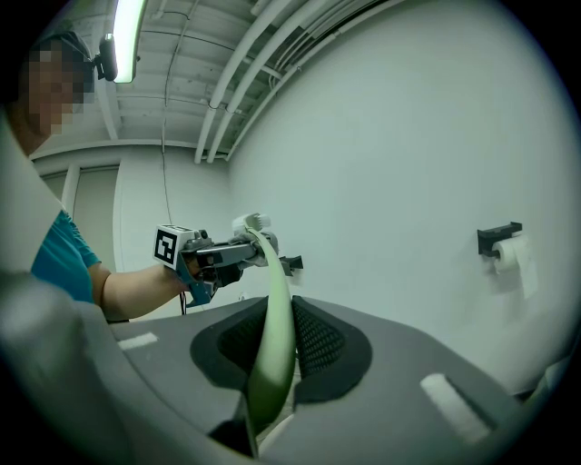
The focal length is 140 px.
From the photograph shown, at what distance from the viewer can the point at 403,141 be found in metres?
0.429

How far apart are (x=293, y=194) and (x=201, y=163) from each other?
1.633 meters

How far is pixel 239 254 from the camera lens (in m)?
0.223

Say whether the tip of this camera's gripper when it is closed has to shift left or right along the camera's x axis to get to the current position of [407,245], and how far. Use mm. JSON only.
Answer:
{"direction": "right", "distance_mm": 509}

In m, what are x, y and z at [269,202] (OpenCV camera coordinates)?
(-0.167, -0.221, 1.161)

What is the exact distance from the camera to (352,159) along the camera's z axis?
0.618 m

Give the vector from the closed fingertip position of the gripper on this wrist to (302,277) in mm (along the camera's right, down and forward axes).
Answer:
(107, 293, 833)

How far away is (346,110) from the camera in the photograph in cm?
58.7

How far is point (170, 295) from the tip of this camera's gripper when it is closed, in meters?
0.259

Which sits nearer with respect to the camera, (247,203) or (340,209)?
(340,209)

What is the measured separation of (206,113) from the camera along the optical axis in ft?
3.142

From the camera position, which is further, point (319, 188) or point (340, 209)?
point (319, 188)

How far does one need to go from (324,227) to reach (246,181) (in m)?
1.088

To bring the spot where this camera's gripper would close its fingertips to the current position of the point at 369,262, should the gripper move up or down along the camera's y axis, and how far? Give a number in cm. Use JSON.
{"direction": "down", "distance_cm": 11.4}

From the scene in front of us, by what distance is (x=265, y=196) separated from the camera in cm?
119.7

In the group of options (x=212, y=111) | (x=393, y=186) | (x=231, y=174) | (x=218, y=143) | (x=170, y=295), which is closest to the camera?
(x=170, y=295)

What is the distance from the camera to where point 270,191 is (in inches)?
44.48

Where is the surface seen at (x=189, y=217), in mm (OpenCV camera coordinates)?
(-1214, -136, 1465)

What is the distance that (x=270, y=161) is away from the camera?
110.6 centimetres

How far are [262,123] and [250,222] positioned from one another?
4.460 feet

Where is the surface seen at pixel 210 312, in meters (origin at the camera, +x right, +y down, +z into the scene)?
(-0.047, 0.050, 0.068)

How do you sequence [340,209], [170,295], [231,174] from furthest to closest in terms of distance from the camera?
1. [231,174]
2. [340,209]
3. [170,295]

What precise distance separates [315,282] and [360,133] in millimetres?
908

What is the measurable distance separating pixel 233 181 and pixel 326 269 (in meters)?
1.599

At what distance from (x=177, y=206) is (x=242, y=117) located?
143.7cm

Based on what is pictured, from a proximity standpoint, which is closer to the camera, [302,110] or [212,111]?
[302,110]

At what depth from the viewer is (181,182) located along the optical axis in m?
1.471
